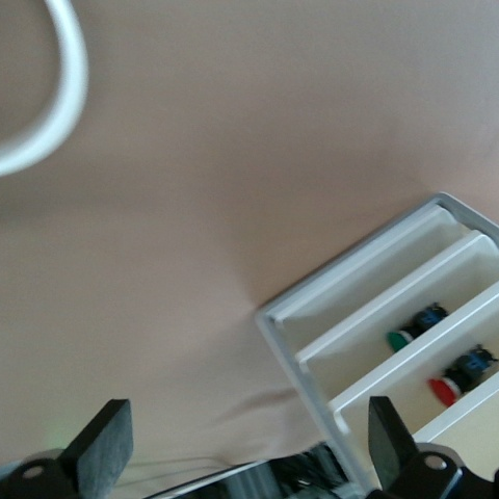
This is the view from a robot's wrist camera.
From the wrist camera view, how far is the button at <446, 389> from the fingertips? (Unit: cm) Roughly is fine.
36 centimeters

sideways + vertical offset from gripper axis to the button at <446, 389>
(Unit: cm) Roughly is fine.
right: 20 centimeters / down: 12 centimeters

